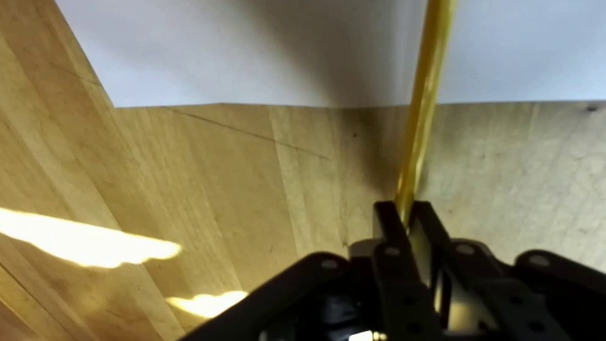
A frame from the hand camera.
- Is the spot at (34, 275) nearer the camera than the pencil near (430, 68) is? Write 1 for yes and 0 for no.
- 0
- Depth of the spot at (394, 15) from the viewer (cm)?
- 12.6 centimeters
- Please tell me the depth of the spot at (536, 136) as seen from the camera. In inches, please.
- 5.4 inches
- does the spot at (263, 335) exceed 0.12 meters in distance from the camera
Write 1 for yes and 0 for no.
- 0
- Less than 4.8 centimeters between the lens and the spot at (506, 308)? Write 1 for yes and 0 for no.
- 0
